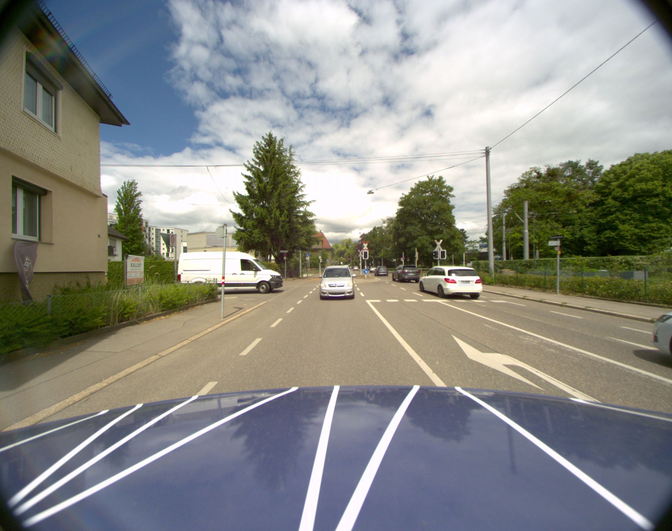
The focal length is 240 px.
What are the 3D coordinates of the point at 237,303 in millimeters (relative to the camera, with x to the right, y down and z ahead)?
(-4504, 1595, 10606)

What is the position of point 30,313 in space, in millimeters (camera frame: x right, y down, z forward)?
(-5503, 806, 4235)

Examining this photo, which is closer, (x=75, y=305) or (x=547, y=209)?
(x=75, y=305)

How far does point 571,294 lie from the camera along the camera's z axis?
11398mm

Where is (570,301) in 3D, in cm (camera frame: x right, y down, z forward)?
(1009, 146, 1022)

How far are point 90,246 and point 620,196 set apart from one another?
55068 mm

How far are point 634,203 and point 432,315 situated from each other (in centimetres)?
4456

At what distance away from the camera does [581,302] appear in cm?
990

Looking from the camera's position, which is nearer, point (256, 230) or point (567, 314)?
point (567, 314)

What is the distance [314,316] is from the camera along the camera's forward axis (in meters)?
8.05

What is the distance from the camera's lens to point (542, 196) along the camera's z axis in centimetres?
3417

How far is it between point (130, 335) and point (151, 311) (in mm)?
1261

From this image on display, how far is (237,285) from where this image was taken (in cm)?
1378

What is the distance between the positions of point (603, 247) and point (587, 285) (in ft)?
119

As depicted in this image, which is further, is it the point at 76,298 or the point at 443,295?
the point at 443,295

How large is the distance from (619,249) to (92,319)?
186ft

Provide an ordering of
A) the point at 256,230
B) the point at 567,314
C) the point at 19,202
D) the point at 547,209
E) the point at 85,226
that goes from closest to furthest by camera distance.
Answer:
1. the point at 19,202
2. the point at 85,226
3. the point at 567,314
4. the point at 256,230
5. the point at 547,209

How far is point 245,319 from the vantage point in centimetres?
789

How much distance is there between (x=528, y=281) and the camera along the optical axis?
46.8 feet

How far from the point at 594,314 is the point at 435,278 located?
5.54 m

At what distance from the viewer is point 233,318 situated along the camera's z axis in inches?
310

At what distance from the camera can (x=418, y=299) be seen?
38.7 feet

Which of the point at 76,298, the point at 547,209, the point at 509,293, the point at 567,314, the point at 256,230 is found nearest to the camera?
the point at 76,298
